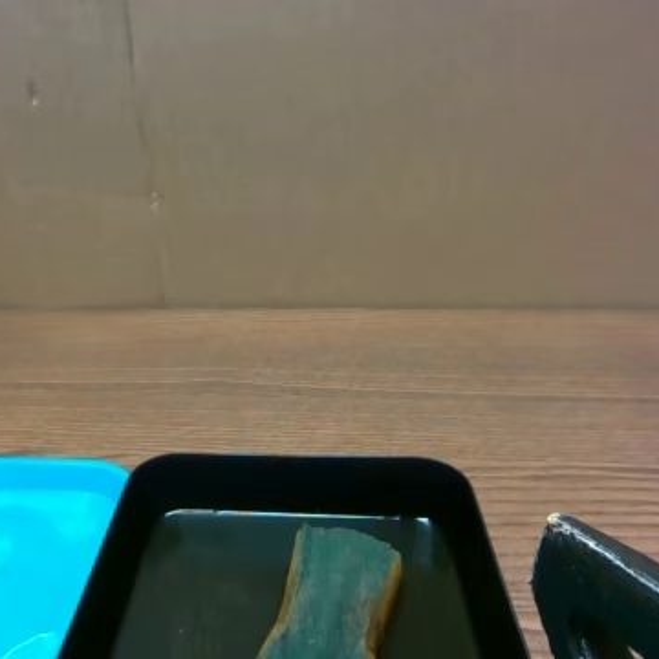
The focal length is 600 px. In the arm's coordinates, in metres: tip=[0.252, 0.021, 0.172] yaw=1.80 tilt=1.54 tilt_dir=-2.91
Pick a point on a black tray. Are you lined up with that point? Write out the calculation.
Black tray: pixel (299, 484)
Spot straight below the gripper: below the image
Error right in the image ≈ 0.022 m
Error up in the image ≈ 0.201 m
Image right, in the arm's axes = (cos(yaw), sin(yaw)) = (cos(1.80), sin(1.80)) = (-0.227, 0.974)
Image up, in the arm's axes = (-sin(yaw), cos(yaw)) = (-0.974, -0.227)
Move = error right * image right + error up * image up = 0.022 * (-0.227, 0.974) + 0.201 * (-0.974, -0.227) = (-0.201, -0.024) m
New position = tip + move = (0.252, 0.021) + (-0.201, -0.024) = (0.051, -0.003) m
Length of the move = sqrt((-0.201)^2 + (-0.024)^2) = 0.202 m
Lined up (within 0.02 m)? 0.202 >= 0.02, so no
